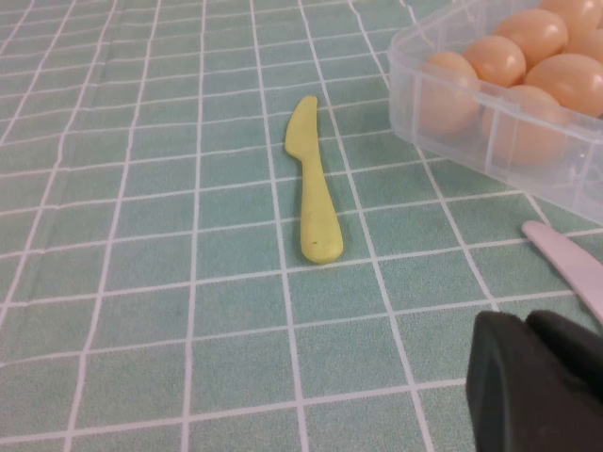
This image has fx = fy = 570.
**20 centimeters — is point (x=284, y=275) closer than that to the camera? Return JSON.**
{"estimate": false}

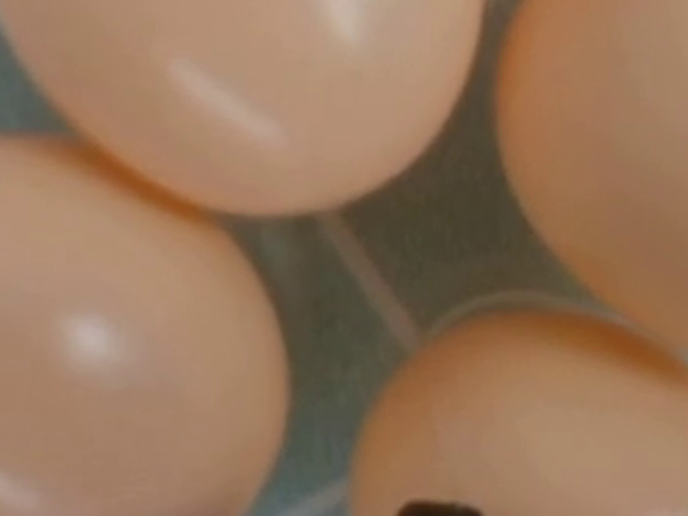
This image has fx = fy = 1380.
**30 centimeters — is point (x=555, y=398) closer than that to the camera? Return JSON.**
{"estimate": true}

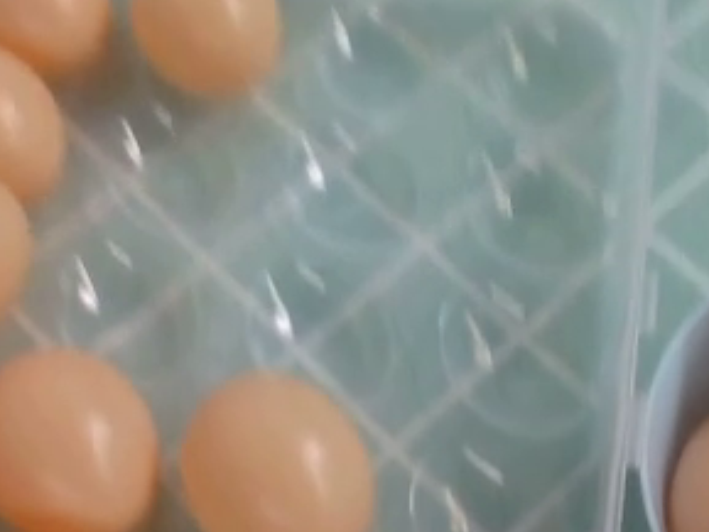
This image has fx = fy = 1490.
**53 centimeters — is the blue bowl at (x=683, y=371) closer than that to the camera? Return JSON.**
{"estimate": true}

